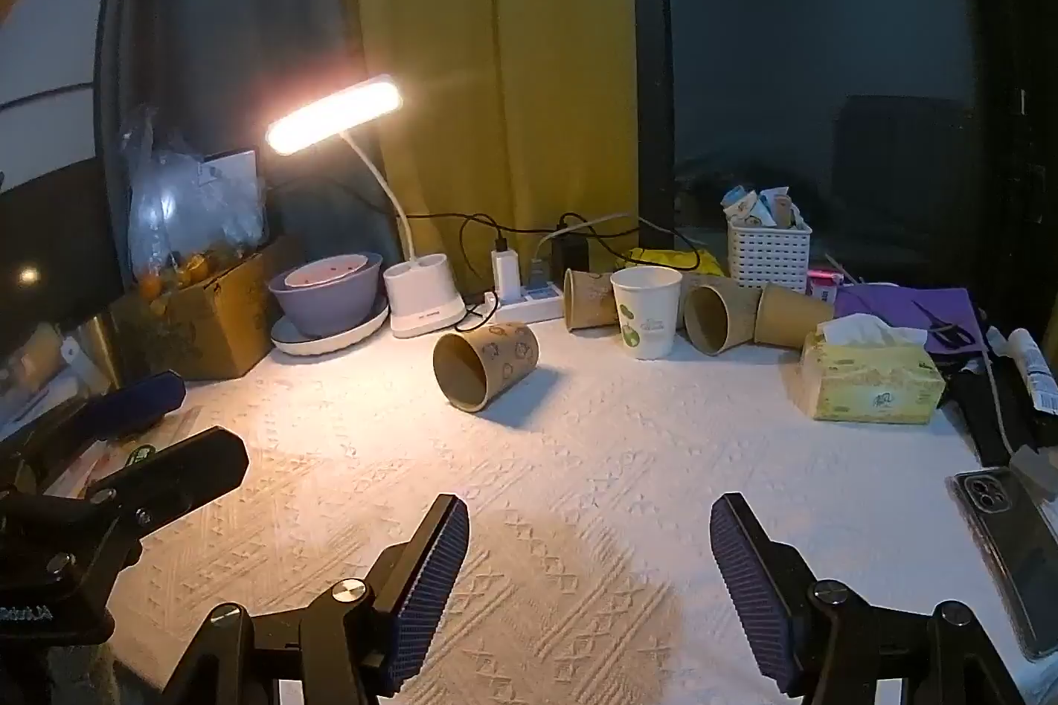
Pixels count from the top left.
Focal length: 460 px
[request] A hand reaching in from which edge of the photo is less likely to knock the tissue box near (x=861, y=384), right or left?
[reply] left
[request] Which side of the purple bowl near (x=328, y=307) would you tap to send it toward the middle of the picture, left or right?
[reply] left
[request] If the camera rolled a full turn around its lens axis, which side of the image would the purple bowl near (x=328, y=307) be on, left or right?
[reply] left
